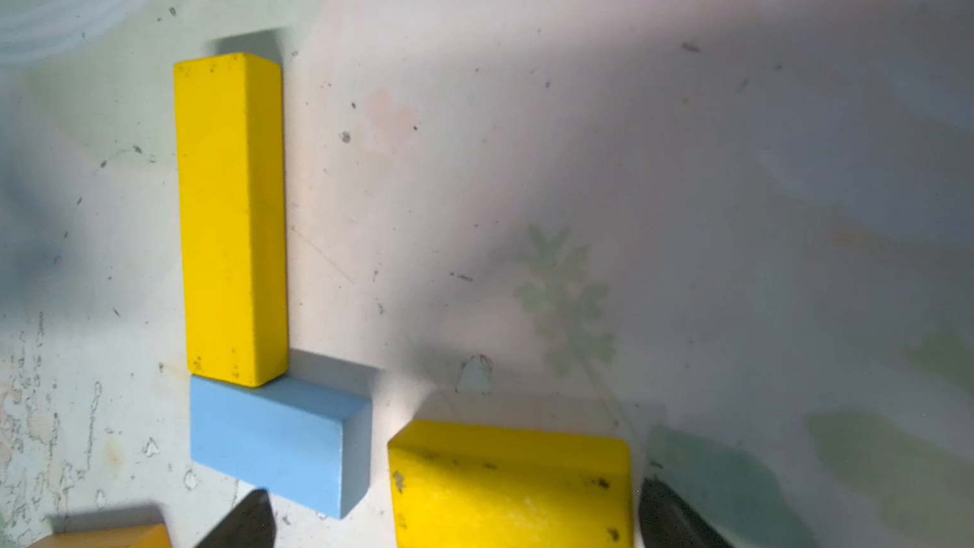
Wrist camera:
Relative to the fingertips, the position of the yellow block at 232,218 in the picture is higher.
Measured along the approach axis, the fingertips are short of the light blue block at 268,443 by 3 centimeters.
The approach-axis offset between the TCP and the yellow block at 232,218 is 5 centimeters.
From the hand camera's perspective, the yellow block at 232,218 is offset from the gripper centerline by 4 centimeters up.
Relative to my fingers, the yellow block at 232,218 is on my left.
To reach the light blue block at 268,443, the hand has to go left.
